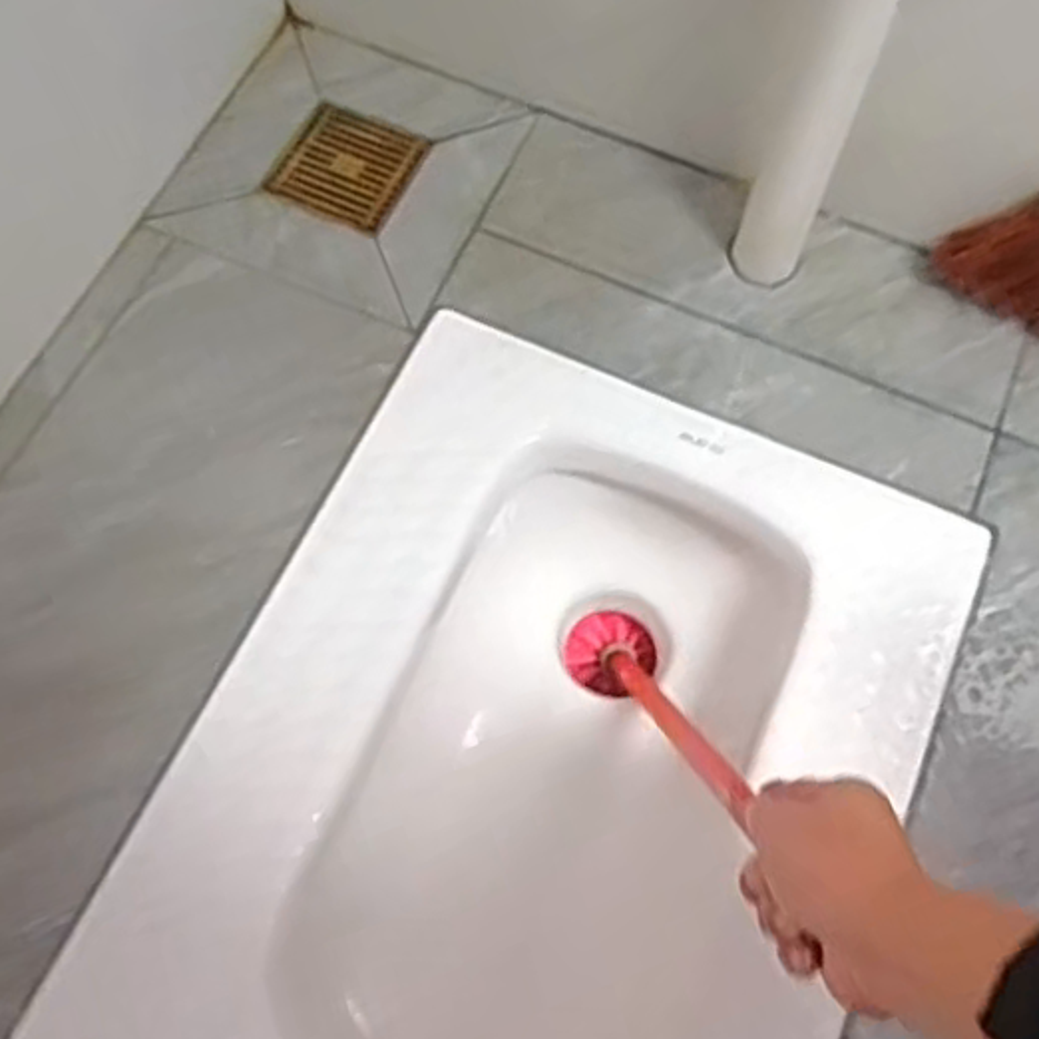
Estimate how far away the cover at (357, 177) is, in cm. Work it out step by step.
Edges: (291, 141), (405, 191)
True span ≈ 9.7 cm
Span in pixels = √((405 - 291)² + (191 - 141)²) = 124 px
Focal length ≈ 1170 px
Distance from the camera = focal length · true span / span in pixels = 1170 · 9.7 / 124 = 91.5 cm
